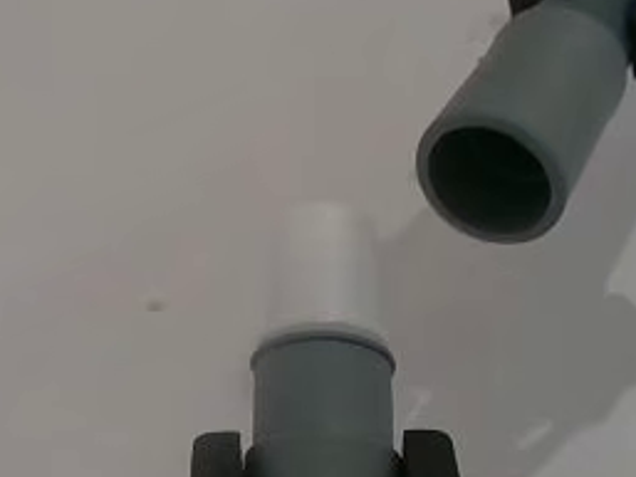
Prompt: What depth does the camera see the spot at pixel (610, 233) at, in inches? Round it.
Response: 13 inches.

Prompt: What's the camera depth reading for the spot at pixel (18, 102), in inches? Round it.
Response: 18 inches.

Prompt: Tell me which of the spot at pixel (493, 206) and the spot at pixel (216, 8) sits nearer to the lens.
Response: The spot at pixel (493, 206).

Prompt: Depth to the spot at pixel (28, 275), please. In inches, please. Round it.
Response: 14 inches.

